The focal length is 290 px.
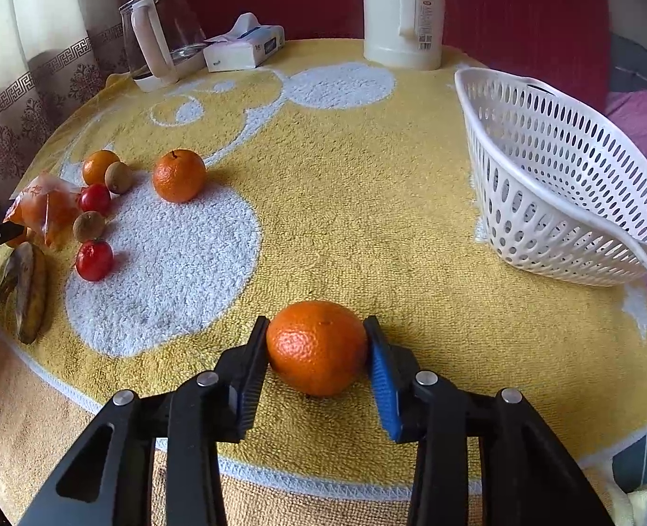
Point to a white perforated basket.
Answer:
(562, 188)

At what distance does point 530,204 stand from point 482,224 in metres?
0.074

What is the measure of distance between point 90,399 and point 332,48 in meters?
0.536

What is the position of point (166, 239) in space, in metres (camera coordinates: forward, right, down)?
(0.170, -0.103, -0.014)

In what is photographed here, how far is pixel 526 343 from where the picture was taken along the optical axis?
0.115 metres

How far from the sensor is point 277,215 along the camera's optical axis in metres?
0.175

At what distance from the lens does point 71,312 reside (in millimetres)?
135

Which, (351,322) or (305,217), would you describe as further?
(305,217)

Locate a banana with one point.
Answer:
(29,292)

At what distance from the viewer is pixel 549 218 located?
0.083 metres

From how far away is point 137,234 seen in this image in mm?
175

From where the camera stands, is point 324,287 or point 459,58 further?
point 459,58

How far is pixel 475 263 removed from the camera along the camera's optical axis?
146 millimetres

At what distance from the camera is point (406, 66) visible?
1.077 ft

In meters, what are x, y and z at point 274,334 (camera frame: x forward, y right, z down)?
(0.102, -0.018, 0.026)

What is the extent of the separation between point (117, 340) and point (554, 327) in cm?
24.0

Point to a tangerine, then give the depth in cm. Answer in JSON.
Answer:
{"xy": [316, 347], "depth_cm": 9.4}

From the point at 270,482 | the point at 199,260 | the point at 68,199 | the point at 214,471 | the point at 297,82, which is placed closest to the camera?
the point at 214,471

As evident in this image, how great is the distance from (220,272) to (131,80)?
0.548 metres

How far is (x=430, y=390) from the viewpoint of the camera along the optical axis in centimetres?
7.1
